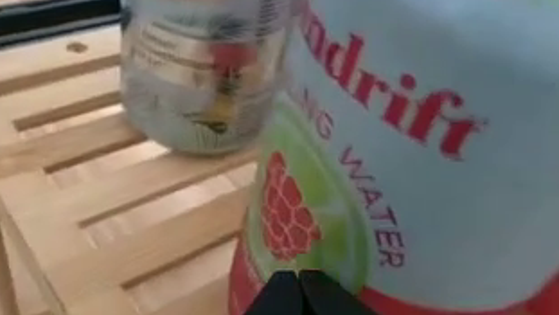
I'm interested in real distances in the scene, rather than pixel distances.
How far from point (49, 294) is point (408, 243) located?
11.0 cm

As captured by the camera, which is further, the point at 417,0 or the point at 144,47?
the point at 144,47

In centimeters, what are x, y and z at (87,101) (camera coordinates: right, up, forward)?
(-7.4, 2.1, 22.0)

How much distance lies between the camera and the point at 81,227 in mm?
177

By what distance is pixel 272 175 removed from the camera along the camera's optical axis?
0.122 meters

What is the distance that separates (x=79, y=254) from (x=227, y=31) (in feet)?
0.262

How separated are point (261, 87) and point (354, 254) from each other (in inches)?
3.87

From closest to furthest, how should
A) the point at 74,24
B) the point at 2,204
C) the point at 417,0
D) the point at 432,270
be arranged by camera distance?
the point at 417,0
the point at 432,270
the point at 2,204
the point at 74,24

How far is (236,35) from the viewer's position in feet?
0.578

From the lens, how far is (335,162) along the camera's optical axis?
10.4cm

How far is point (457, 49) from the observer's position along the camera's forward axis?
0.269 feet

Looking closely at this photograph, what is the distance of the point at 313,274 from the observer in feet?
0.337

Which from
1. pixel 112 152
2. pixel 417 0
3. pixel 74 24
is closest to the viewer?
pixel 417 0

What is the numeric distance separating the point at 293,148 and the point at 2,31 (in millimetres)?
496

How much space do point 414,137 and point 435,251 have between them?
23 mm

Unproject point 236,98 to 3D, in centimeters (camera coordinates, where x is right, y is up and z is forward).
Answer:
(-1.5, 1.9, 19.3)

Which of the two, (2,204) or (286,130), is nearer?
(286,130)

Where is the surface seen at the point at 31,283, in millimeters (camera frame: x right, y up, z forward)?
(-144, -73, 324)

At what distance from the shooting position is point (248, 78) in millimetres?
189

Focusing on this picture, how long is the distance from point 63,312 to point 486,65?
12.8cm

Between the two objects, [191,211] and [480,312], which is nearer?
[480,312]

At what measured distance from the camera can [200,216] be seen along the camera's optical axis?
190 millimetres

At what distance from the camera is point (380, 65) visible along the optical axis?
9.0 centimetres
